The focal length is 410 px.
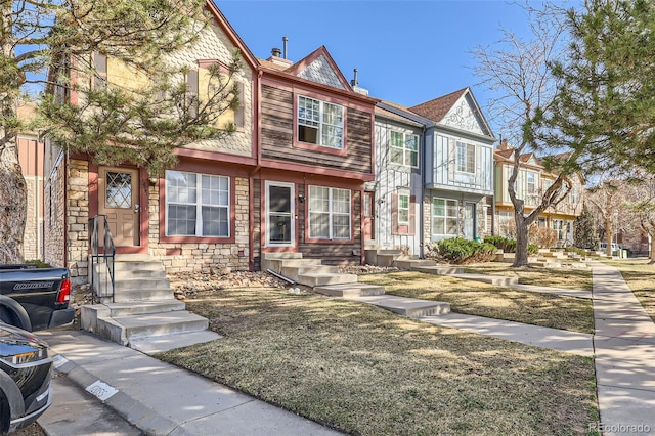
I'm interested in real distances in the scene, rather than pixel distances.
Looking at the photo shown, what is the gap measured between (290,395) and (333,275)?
20.5ft

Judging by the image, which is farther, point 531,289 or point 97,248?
point 531,289

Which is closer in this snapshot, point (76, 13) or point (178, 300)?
point (76, 13)

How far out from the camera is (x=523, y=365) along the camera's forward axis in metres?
4.43

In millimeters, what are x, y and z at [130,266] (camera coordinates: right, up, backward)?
(-4103, -1012, -8445)

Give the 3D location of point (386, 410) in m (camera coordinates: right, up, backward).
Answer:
(0.48, -1.56, -3.29)

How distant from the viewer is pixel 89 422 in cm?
344

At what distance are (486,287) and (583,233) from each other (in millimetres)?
26454

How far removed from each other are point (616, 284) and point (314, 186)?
9367 millimetres

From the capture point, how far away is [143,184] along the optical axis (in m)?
9.51

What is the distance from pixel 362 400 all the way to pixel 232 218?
8078 millimetres

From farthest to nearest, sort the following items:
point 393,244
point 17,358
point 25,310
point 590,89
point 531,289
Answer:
point 393,244 → point 531,289 → point 590,89 → point 25,310 → point 17,358

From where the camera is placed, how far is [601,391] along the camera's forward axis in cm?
374

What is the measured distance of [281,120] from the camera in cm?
1175

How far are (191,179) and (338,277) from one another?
4446 mm

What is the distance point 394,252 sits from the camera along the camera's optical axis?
1434 cm

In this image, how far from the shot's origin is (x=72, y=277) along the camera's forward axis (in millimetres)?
8578

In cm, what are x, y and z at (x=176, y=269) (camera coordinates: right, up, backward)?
(-368, -126, -988)

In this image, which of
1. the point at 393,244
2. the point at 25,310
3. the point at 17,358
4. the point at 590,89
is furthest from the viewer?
the point at 393,244

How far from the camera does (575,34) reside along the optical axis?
702 centimetres

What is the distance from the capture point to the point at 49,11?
5465mm

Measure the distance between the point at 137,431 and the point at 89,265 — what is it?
652cm
